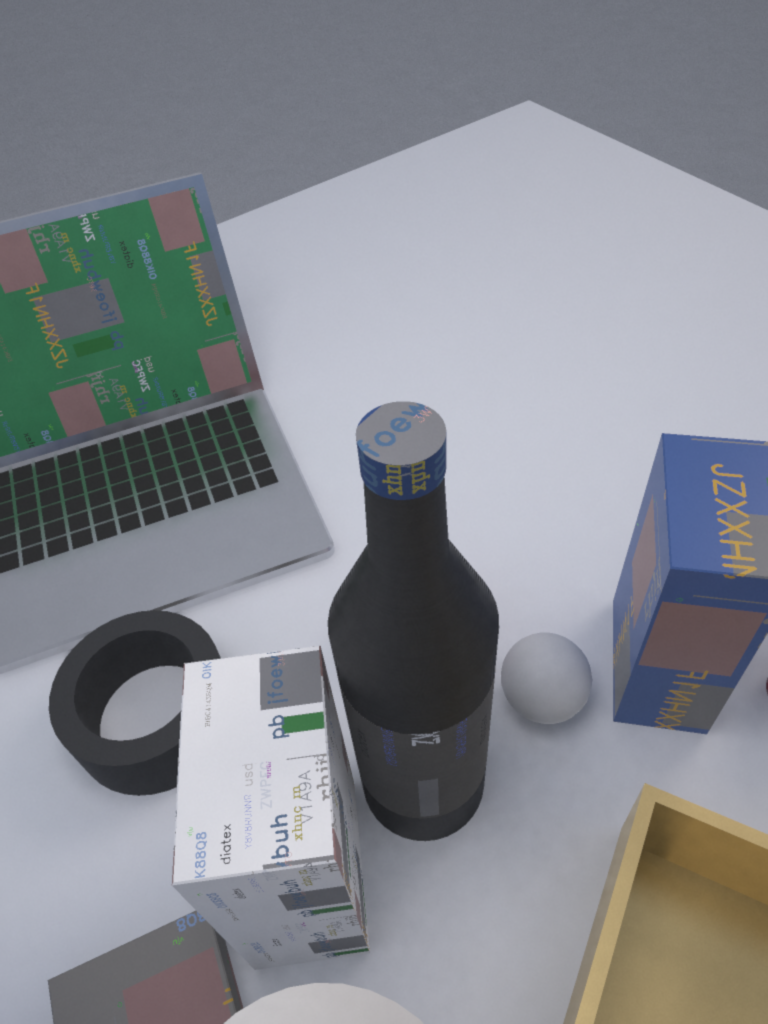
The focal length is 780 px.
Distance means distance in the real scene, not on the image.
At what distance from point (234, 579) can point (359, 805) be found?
191 millimetres

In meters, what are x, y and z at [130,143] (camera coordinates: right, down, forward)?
(-0.809, -1.176, 2.496)

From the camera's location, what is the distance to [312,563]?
0.598m

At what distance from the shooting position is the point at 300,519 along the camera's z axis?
0.615m

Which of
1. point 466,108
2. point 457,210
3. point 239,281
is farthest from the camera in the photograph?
point 466,108

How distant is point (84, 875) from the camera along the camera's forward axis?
1.522 ft

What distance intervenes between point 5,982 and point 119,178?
236.9cm

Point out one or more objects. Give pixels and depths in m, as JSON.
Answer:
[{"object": "box", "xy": [268, 810], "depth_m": 0.313}, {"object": "laptop", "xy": [133, 423], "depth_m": 0.694}]

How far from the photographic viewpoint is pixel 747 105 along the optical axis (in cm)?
239.6

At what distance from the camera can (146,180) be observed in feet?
7.644

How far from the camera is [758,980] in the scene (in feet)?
1.333

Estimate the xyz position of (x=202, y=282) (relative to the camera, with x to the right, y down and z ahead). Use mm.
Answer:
(-154, -194, 662)

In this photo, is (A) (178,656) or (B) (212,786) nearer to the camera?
(B) (212,786)

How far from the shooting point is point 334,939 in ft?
1.292

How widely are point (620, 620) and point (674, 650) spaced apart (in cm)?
8.8

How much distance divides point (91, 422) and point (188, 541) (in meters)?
0.162

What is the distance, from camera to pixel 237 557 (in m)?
0.594

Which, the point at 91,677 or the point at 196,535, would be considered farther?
the point at 196,535
